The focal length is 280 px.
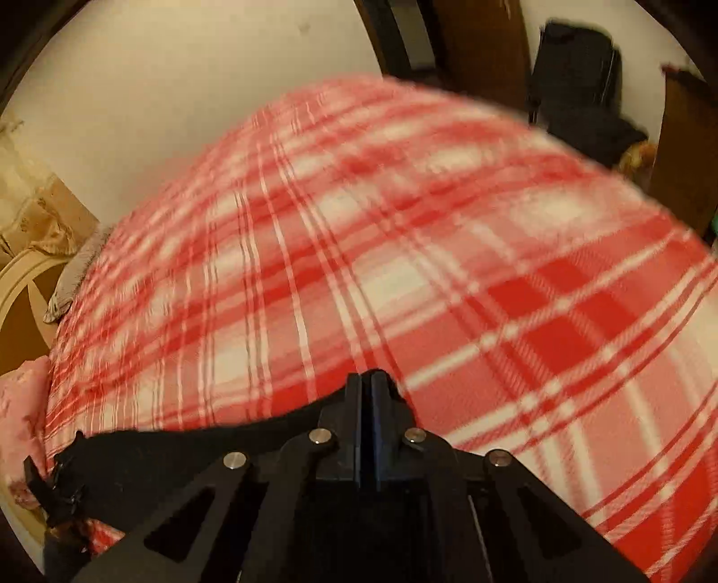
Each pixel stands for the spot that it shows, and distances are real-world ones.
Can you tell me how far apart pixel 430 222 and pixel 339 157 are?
0.817ft

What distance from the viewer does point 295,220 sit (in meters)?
0.34

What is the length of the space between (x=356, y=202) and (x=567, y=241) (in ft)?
0.76

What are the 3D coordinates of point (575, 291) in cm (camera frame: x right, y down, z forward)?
(13.1, -1.1, 13.2)

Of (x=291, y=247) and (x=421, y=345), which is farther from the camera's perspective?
(x=291, y=247)

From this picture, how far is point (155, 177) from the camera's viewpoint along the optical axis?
1553 mm

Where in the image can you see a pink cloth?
[22,403]

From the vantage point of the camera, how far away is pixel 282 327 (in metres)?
0.24

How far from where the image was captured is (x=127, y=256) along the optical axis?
0.60 meters

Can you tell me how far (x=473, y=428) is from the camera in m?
0.12

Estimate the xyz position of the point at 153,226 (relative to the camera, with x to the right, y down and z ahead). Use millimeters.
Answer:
(-620, -245, 621)

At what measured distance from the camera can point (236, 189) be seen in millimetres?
465

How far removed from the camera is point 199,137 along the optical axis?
152.0 centimetres

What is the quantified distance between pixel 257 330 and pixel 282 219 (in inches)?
6.77

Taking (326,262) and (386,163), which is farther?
(386,163)

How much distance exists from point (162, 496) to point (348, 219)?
14.04 inches

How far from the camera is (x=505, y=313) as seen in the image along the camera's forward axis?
0.486 feet

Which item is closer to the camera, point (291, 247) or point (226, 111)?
point (291, 247)
